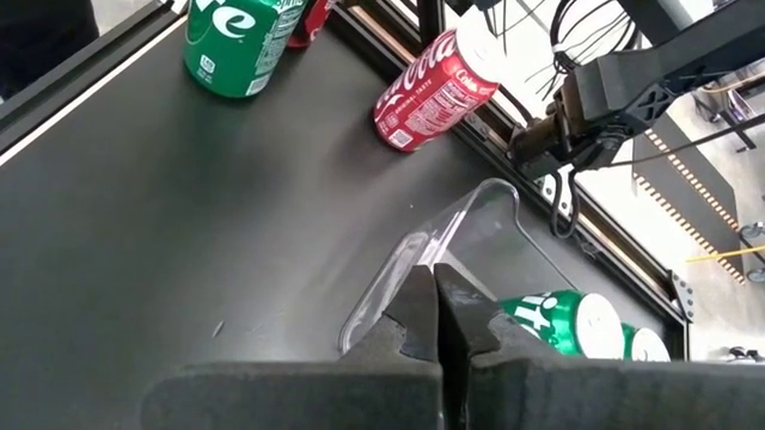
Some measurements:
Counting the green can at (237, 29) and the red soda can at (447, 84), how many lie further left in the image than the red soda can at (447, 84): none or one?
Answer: one
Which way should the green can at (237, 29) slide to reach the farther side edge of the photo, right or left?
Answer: right
